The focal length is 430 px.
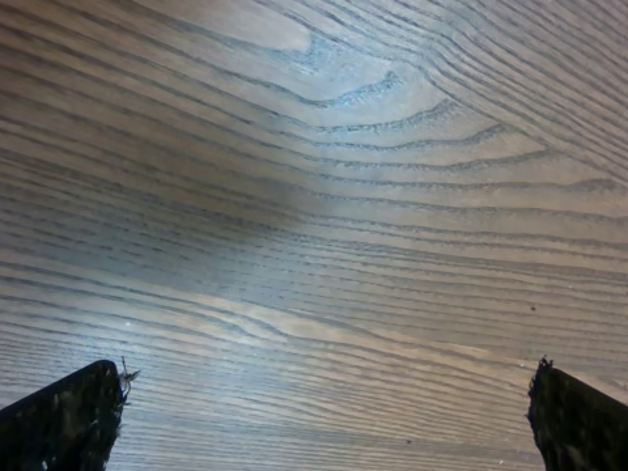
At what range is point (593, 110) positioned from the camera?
0.681 feet

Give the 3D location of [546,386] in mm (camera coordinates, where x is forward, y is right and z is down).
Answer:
(88, 49, 32)

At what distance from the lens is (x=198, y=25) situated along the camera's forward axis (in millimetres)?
158

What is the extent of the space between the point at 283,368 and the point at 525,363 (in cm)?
15.7

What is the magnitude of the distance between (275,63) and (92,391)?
13.2 centimetres

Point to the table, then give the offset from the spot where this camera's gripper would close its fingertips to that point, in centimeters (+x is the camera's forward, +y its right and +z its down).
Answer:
(330, 157), offset (9.2, 0.4, -6.8)

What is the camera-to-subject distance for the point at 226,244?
0.192 meters

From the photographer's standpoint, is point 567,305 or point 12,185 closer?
point 12,185

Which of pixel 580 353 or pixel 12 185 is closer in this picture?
pixel 12 185

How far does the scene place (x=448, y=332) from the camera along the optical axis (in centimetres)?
24.1

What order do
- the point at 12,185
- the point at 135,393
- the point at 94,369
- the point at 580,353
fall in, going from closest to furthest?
1. the point at 94,369
2. the point at 12,185
3. the point at 135,393
4. the point at 580,353

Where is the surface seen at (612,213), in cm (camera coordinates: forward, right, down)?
(23.6, 17.2, -1.2)

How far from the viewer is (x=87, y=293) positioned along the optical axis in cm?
18.7

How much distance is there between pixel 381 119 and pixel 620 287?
0.199 metres

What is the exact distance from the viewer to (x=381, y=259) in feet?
0.699

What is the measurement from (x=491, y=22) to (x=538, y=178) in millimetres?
82

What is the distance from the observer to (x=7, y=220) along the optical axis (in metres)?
0.169

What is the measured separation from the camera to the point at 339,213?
0.198m
